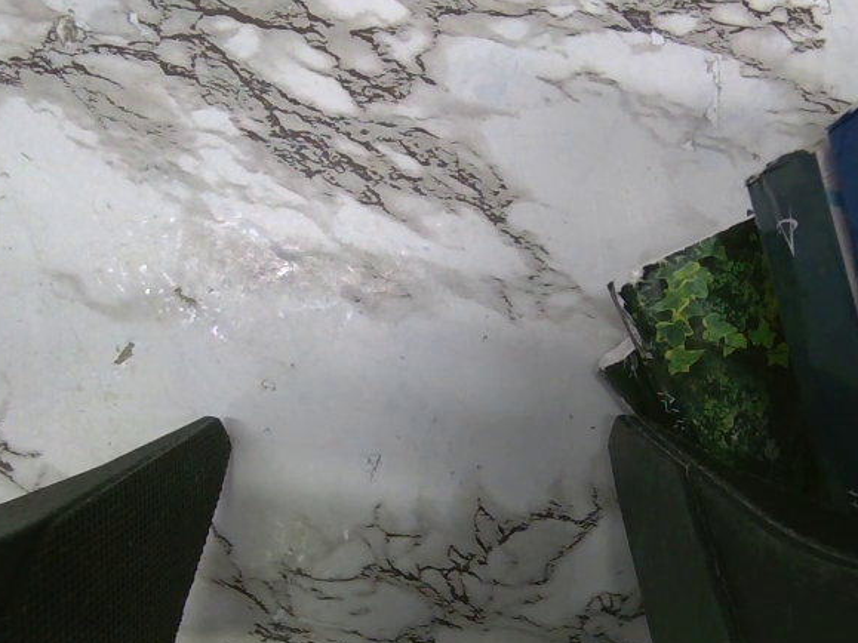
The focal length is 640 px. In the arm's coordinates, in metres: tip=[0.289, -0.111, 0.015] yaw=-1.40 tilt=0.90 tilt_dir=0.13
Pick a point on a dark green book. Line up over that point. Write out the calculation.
Dark green book: pixel (855, 446)
Going straight down, the gripper lands at: (417, 427)
Error right in the image ≈ 0.073 m
Error up in the image ≈ 0.002 m
Image right, in the arm's axes = (cos(yaw), sin(yaw)) = (cos(-1.40), sin(-1.40)) = (0.170, -0.985)
Image up, in the arm's axes = (-sin(yaw), cos(yaw)) = (0.985, 0.170)
Move = error right * image right + error up * image up = 0.073 * (0.170, -0.985) + 0.002 * (0.985, 0.170) = (0.014, -0.072) m
Target = tip + move = (0.289, -0.111) + (0.014, -0.072) = (0.303, -0.183) m
Length of the move = sqrt(0.014^2 + (-0.072)^2) = 0.073 m
Lined up before the move (within 0.02 m)? 0.073 >= 0.02, so no
